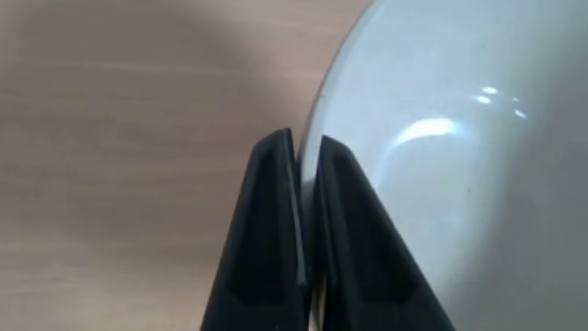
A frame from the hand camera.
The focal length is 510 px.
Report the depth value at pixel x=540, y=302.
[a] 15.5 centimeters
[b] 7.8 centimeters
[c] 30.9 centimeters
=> a
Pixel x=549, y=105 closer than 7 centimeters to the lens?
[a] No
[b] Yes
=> a
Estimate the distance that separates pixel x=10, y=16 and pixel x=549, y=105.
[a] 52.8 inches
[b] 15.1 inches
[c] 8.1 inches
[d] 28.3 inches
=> c
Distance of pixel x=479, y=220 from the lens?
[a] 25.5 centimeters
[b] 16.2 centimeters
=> b
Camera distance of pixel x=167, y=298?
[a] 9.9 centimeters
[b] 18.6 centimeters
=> b
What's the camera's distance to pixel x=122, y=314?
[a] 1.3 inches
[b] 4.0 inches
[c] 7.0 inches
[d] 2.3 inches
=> c
